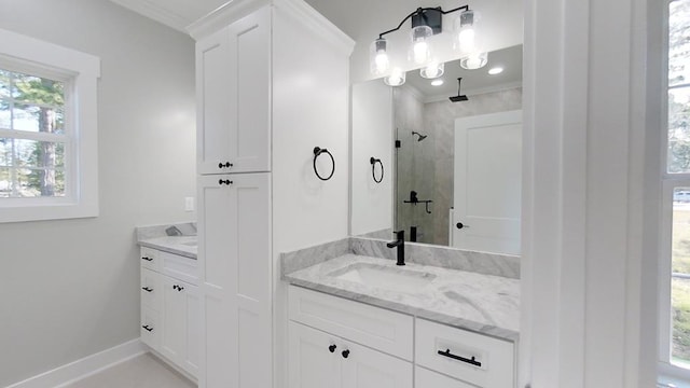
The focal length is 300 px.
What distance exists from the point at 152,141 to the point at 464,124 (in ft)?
8.10

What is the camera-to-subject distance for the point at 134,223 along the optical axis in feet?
8.02

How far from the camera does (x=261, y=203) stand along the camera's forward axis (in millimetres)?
1464

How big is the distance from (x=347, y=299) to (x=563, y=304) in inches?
39.1

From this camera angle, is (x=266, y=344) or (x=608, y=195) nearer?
(x=608, y=195)

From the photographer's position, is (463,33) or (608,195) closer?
(608,195)

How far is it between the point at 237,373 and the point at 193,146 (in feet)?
6.74

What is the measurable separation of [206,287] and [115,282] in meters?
1.15

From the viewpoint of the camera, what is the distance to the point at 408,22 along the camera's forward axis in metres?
1.77

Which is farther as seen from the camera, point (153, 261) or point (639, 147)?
point (153, 261)

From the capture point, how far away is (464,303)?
114 centimetres

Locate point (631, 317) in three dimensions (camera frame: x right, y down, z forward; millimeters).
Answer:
(325, 140, 337)

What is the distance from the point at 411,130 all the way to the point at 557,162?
1476 millimetres

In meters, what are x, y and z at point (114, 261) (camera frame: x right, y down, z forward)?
(-1.80, 0.53, 2.33)

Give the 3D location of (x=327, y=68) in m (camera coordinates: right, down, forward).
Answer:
(-0.11, -0.75, 1.77)

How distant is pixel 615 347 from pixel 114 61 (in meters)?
3.13

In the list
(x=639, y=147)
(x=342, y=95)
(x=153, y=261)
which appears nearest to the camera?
(x=639, y=147)

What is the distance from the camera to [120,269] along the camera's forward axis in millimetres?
2359

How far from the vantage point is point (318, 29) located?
5.51 ft

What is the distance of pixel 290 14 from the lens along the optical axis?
151 cm

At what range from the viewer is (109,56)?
2287 millimetres

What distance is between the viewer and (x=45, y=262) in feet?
6.58

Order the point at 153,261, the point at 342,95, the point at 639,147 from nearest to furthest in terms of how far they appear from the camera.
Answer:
the point at 639,147
the point at 342,95
the point at 153,261
